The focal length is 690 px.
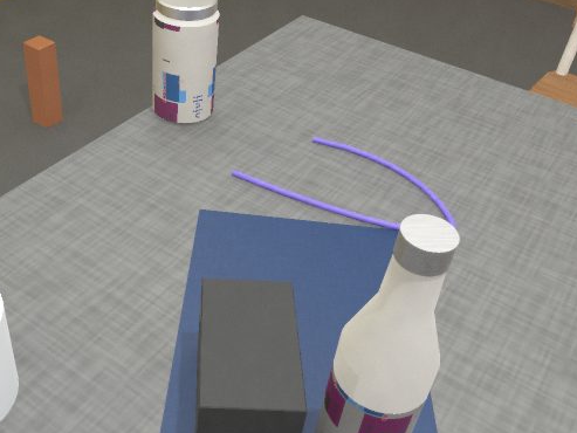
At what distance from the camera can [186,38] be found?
0.759 m

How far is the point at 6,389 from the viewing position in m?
0.489

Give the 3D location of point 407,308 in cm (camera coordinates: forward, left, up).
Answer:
(37.7, -6.4, -4.9)

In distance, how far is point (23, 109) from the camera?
2.284m

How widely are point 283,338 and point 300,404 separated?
2.15 inches

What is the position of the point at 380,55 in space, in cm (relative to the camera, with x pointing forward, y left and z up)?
(104.7, -13.7, 24.1)

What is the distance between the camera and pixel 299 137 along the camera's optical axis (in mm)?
847

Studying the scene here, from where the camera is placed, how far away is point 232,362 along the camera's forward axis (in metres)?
0.465

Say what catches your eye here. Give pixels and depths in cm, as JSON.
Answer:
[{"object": "bottle", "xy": [383, 371], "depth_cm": 39.6}, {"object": "box", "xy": [248, 379], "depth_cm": 45.6}, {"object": "jar", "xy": [184, 53], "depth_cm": 77.1}]

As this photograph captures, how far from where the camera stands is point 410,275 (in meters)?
0.365

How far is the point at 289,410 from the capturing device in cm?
44.3

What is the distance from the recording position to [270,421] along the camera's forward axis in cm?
44.9
